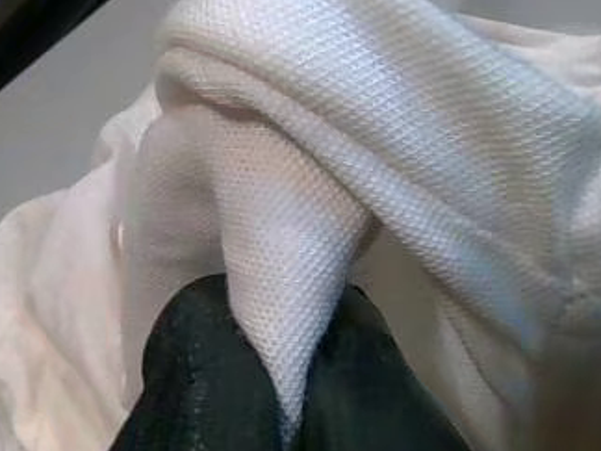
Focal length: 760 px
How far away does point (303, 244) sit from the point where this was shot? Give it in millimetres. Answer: 74 mm
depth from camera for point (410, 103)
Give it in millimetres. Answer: 74 mm
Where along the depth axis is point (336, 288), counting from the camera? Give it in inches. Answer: 3.0 in
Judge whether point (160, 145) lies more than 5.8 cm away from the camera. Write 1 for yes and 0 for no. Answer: 1
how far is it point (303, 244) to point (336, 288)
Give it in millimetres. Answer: 6 mm
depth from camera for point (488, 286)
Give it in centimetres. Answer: 8.2 cm
